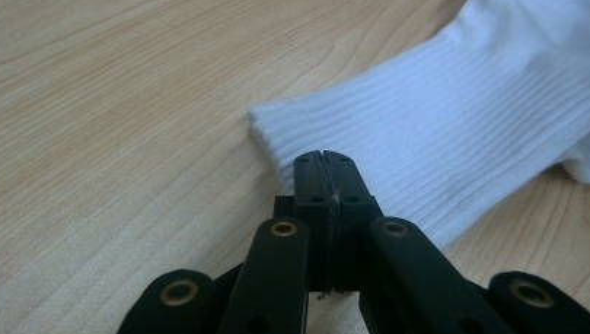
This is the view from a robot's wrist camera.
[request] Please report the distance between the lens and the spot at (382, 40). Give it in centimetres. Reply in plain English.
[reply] The distance between the camera and the spot at (382, 40) comes out to 15.8 centimetres.
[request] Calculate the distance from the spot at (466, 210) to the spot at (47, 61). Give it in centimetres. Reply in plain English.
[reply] The straight-line distance between the spot at (466, 210) and the spot at (47, 61) is 18.1 centimetres.
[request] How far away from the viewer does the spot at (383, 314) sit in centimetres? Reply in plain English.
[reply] The z-distance from the camera to the spot at (383, 314) is 6.7 centimetres.
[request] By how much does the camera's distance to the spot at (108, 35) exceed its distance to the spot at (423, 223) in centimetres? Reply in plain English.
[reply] The additional distance from the camera to the spot at (108, 35), beyond the spot at (423, 223), is 4.9 centimetres.
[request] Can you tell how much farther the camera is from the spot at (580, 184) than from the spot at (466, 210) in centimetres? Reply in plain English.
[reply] The spot at (580, 184) is farther from the camera than the spot at (466, 210) by 2.4 centimetres.
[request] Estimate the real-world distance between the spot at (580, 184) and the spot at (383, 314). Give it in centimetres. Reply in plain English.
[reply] The real-world distance between the spot at (580, 184) and the spot at (383, 314) is approximately 11.5 centimetres.
